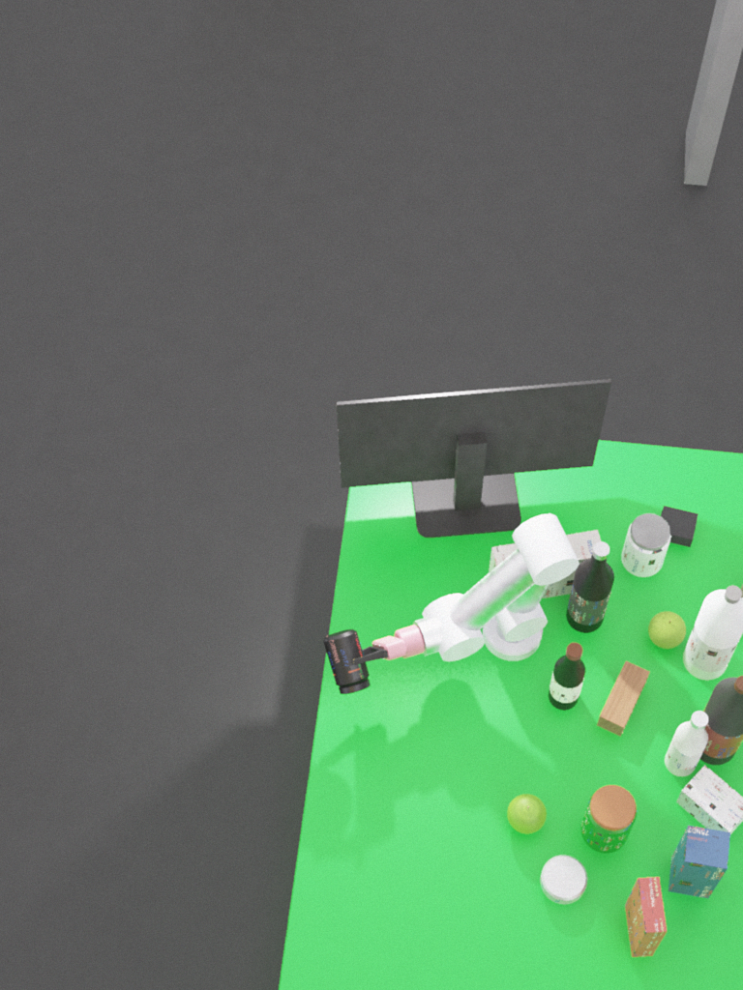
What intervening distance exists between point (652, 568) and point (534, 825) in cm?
59.9

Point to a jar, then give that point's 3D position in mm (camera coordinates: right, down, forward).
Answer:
[609, 819], at (429, 586, 2951)

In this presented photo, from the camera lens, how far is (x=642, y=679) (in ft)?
10.453

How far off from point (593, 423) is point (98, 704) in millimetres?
1431

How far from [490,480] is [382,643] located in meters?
0.535

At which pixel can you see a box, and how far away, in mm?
(680, 525), 3363 mm

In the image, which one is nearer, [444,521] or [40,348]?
[444,521]

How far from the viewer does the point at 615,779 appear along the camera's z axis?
314.1 cm

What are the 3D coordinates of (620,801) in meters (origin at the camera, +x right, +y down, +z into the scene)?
(0.452, 0.557, 2.967)

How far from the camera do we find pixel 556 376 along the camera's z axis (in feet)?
14.149

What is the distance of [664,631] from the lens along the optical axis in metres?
3.219

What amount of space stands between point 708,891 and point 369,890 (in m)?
0.624

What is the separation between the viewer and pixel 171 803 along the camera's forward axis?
3766mm

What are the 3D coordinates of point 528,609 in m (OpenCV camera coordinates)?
(0.300, 0.218, 3.114)

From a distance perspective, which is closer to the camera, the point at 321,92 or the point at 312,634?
the point at 312,634

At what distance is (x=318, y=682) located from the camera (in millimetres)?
3906

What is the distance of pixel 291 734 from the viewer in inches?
151.33

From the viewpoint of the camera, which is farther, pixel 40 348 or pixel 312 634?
pixel 40 348

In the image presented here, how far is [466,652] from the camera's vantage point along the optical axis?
3.135 metres
